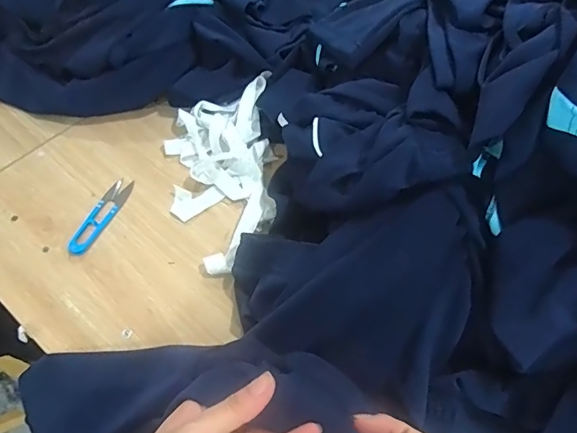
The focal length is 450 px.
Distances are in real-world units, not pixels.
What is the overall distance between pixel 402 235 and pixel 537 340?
0.143 meters

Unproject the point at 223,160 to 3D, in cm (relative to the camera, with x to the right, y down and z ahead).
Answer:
(-8.7, -7.5, 61.0)

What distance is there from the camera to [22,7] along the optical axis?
0.656 meters

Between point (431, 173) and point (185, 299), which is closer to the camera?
point (431, 173)

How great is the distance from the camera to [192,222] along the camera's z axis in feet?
1.923

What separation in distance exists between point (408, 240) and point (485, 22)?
238mm

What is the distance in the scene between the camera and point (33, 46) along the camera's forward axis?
0.658 meters

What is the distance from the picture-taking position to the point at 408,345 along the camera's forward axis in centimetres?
42.4

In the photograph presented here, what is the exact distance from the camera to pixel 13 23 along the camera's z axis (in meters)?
0.660

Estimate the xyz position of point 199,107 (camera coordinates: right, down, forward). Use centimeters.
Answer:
(-12.8, -15.7, 65.0)

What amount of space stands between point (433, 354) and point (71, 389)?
36.7cm

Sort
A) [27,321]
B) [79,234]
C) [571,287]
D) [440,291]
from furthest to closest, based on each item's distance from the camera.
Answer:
[79,234], [27,321], [440,291], [571,287]

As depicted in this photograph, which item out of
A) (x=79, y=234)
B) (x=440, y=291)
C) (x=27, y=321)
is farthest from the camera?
(x=79, y=234)

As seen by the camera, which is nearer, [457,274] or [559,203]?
[559,203]

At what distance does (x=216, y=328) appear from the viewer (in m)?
0.516

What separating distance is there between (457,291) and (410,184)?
111 mm

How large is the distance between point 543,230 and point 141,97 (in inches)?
21.66

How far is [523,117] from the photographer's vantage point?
14.78 inches

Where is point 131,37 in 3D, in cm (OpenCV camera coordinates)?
(-21.4, -24.4, 61.8)

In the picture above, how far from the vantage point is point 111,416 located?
446 mm

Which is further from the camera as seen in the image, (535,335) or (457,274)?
(457,274)

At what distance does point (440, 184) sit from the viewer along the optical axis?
415mm

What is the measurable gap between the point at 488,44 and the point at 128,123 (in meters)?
0.492
